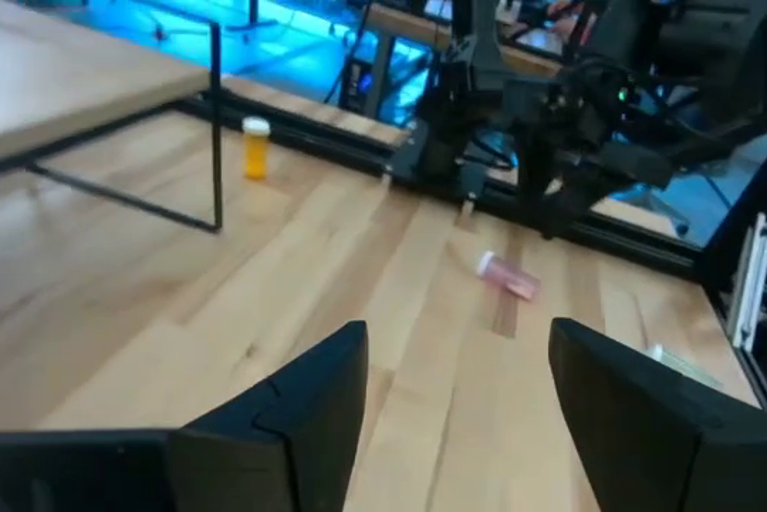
> If this photo were flipped vertically, which side of the white cap located at (256,125) would the small pink bottle located at (499,272) appear on, left or right?
right
> If the picture were reflected across its vertical centre line, is the white cap located at (256,125) then to the right or left of the small pink bottle located at (499,272)?
right
